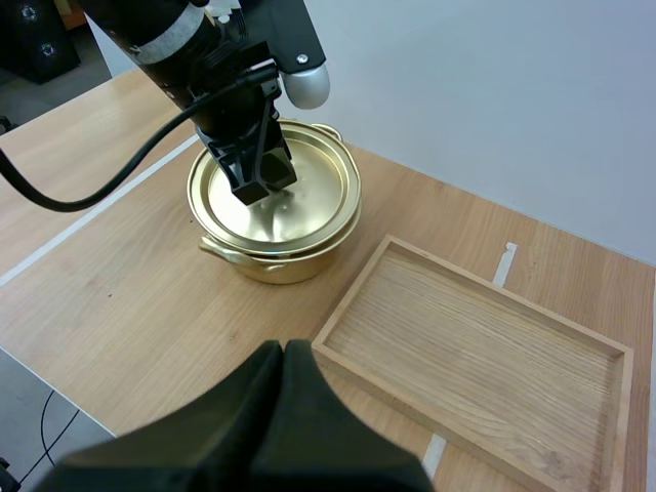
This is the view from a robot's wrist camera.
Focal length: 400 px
Depth-wise, of the spot at (92, 379) and the spot at (441, 230), the nearer is the spot at (92, 379).
In terms of distance to the camera, between the spot at (22, 48) and the spot at (127, 17) the larger belongs to the spot at (22, 48).
How much farther the spot at (82, 56) is than the spot at (341, 350) from the camera: one hundred seventy-five centimetres.
distance from the spot at (127, 17) to the spot at (82, 56) is roughly two hundred forty-seven centimetres
The 3D distance between the spot at (486, 353) and the spot at (92, 379) comes to thirty-six centimetres.
The actual distance between the spot at (441, 230) and the spot at (341, 350) is close to twenty centimetres.
The photo places the spot at (486, 353) at a depth of thirty-seven centimetres.
